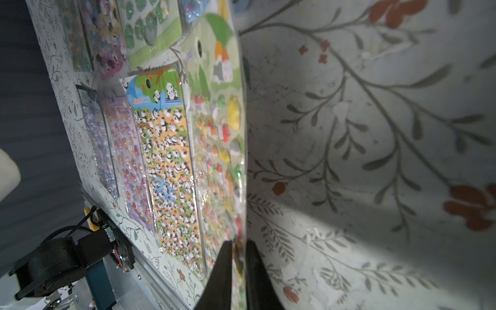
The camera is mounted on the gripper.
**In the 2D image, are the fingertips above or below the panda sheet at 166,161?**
In the 2D image, the fingertips are below the panda sheet at 166,161.

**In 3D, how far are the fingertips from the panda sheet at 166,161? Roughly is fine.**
It's 135 mm.

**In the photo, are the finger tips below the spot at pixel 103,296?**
No.

